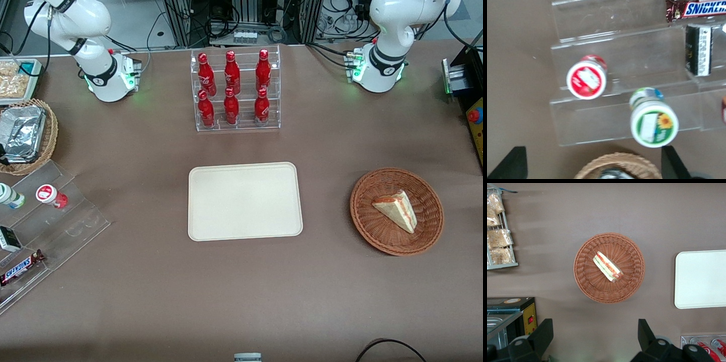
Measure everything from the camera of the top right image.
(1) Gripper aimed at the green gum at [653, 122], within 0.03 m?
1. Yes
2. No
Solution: 2.
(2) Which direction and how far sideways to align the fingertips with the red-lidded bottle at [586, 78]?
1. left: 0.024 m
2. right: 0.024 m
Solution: 1.
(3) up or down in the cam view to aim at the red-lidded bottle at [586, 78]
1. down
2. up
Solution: 2.
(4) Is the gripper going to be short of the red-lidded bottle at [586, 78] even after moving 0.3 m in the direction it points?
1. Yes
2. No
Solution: 2.
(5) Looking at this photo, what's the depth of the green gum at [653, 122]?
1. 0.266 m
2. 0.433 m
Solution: 1.
